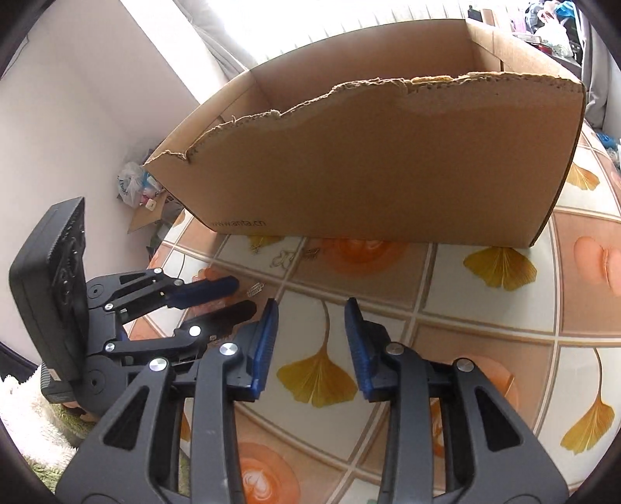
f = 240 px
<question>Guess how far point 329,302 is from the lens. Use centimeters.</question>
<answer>14.9 cm</answer>
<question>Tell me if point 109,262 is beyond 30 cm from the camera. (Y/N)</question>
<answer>Y</answer>
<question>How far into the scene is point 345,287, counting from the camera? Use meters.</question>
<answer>0.150 m</answer>
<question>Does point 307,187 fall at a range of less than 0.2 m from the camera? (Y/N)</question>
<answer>Y</answer>
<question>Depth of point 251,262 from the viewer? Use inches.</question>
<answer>7.8 in</answer>
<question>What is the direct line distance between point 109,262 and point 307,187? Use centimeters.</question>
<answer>118.2 cm</answer>
